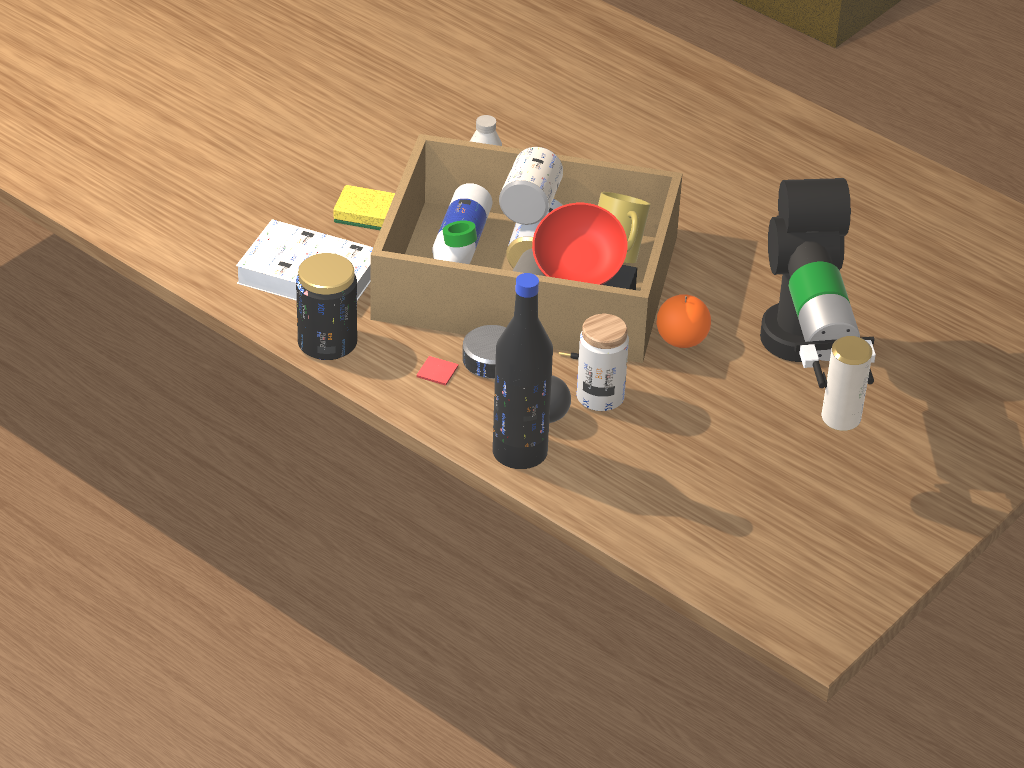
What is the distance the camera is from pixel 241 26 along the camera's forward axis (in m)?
4.57

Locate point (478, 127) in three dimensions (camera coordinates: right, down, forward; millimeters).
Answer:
(-50, -384, 4154)

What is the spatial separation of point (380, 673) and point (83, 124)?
3.233ft

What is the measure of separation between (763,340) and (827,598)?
0.51m

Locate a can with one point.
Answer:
[846,383]

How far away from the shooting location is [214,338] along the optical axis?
16.483 ft

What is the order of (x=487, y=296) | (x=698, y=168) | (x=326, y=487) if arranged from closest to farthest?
(x=487, y=296), (x=698, y=168), (x=326, y=487)

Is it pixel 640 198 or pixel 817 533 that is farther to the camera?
pixel 640 198

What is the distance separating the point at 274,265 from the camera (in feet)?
13.29

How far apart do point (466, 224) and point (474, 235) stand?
26 millimetres

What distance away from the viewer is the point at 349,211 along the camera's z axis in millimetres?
4167

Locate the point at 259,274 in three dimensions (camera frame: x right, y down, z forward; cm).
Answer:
(-36.8, -15.9, 404.3)

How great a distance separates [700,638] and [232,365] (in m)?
1.03

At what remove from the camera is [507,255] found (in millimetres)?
4078

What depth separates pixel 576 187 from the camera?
4.15 meters

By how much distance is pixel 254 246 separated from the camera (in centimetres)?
408.3

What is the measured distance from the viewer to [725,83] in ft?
14.74

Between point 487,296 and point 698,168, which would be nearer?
point 487,296
